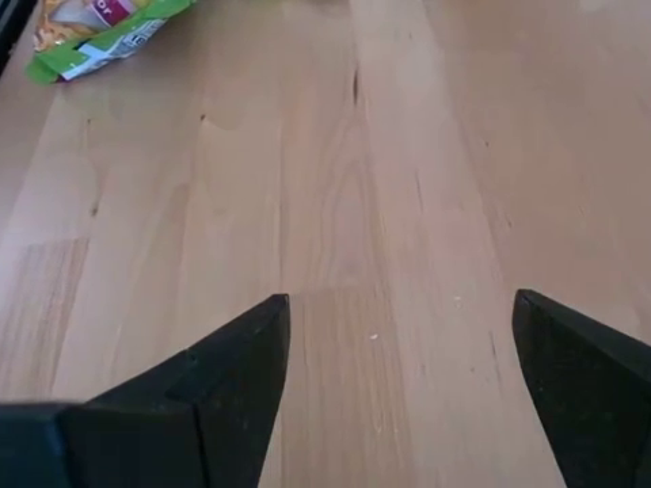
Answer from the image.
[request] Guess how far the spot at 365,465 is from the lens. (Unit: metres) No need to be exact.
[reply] 0.15 m, roughly.
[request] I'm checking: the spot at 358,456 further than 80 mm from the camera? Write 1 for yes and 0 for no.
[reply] 1
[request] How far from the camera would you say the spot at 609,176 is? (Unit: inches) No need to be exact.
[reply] Close to 8 in.
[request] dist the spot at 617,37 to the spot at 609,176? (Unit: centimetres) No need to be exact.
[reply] I get 10 cm.
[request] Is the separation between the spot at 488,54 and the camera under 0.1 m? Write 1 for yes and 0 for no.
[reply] 0
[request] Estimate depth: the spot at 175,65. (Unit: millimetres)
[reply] The spot at 175,65 sits about 279 mm away.
